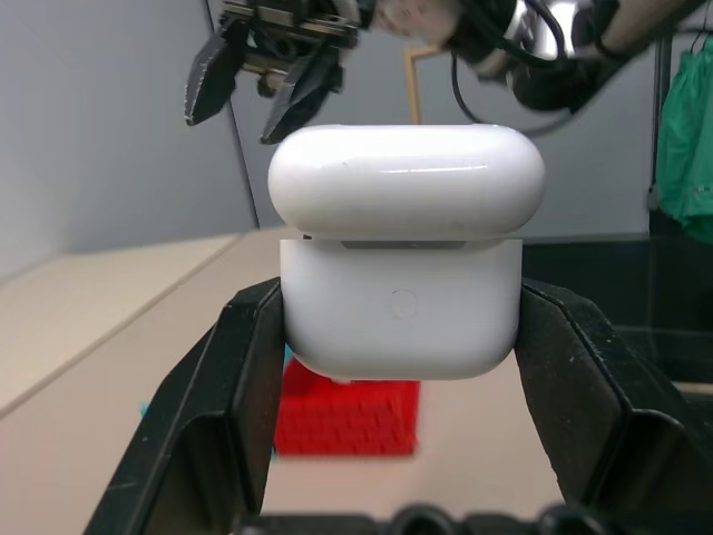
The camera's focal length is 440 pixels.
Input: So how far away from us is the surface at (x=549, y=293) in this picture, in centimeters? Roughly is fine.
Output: approximately 8 cm
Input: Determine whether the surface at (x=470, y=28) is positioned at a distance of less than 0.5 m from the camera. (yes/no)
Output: yes
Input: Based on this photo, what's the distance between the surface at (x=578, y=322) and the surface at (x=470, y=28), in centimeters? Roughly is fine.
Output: approximately 29 cm
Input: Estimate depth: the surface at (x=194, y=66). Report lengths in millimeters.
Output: approximately 207 mm
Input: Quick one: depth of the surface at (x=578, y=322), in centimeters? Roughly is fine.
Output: approximately 7 cm
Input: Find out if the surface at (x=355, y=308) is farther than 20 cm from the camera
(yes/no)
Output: no
